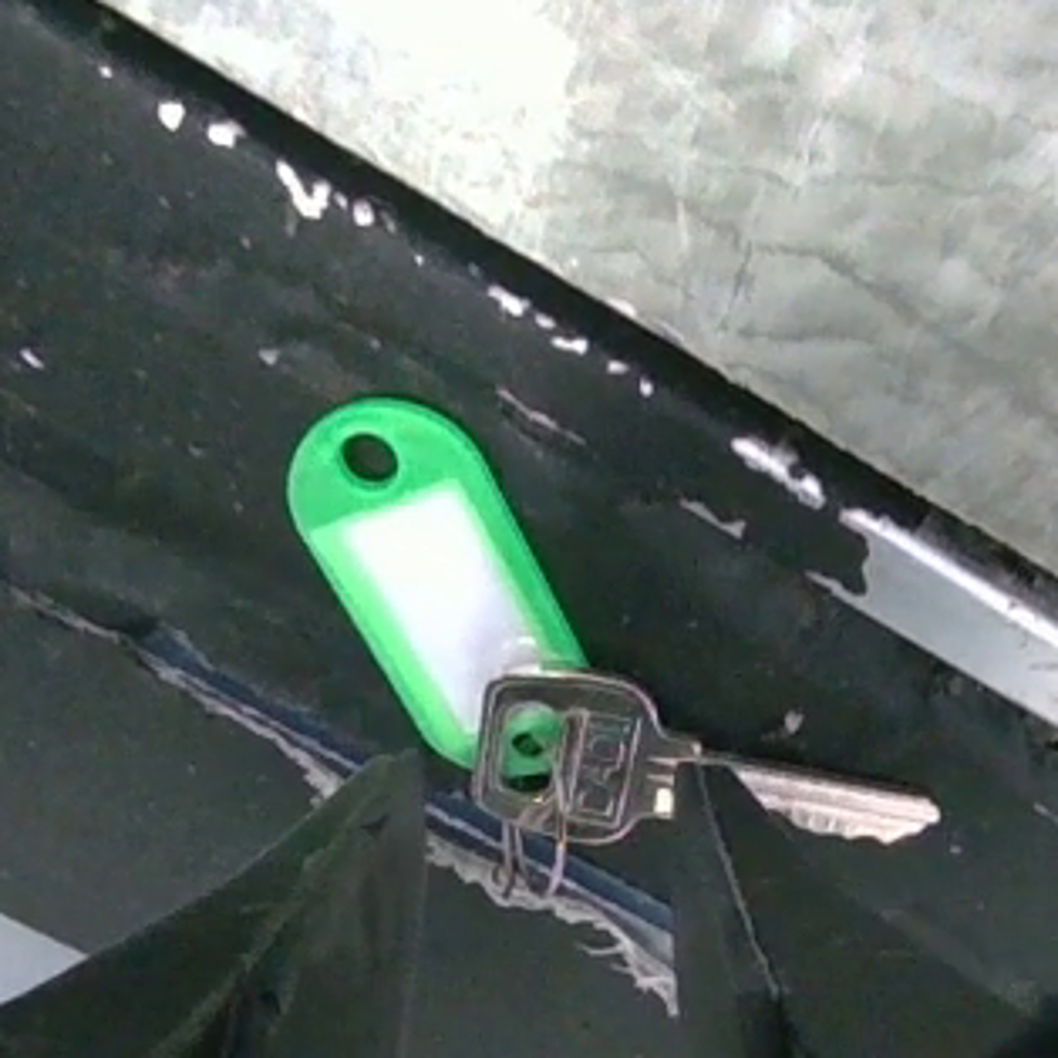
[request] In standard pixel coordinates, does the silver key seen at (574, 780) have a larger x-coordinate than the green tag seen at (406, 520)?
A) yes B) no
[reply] A
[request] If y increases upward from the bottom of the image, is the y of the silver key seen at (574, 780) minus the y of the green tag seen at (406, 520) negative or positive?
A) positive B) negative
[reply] B
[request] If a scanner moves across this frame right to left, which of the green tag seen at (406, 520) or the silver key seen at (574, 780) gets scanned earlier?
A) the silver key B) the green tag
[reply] A
